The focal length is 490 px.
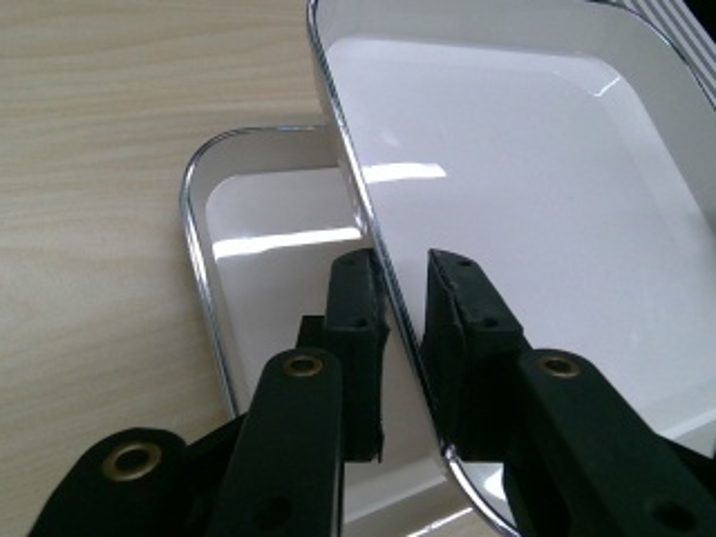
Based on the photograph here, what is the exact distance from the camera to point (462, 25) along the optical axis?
6.84 inches

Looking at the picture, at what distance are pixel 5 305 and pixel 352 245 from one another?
0.126 m

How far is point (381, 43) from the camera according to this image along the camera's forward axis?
6.58 inches

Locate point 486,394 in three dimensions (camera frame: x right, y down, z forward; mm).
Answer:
(20, 20, 77)

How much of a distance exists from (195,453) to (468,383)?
0.042m

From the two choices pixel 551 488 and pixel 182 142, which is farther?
pixel 182 142

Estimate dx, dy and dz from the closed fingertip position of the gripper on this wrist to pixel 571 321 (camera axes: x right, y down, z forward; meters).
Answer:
(0.054, 0.008, 0.031)

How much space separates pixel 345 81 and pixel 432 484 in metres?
0.145

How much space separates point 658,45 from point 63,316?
0.235 meters

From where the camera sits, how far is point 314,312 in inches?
7.48

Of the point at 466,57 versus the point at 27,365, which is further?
the point at 466,57

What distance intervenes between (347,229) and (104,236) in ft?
0.312

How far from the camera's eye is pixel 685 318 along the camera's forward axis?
0.533 feet

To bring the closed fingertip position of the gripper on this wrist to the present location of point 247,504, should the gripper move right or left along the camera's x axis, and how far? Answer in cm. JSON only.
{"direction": "left", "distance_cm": 2.1}

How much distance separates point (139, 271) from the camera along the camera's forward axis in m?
0.176

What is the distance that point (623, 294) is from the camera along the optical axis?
0.158 meters

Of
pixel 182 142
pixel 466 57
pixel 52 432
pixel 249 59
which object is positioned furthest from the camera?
pixel 249 59

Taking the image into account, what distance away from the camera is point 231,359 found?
0.558 feet

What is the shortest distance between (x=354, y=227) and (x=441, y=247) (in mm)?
86

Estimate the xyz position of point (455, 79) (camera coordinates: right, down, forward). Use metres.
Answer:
(0.034, -0.066, 0.169)

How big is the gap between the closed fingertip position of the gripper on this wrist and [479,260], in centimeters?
3.5

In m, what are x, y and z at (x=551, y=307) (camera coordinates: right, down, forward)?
(0.057, 0.012, 0.143)

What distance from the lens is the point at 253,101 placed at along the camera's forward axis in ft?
0.747

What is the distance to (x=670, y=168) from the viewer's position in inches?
7.24

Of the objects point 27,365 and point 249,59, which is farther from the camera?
point 249,59

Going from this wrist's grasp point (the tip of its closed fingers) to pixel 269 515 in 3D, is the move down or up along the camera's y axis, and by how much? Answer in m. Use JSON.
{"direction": "down", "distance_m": 0.018}

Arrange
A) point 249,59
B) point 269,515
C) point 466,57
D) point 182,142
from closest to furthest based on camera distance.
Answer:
point 269,515
point 466,57
point 182,142
point 249,59
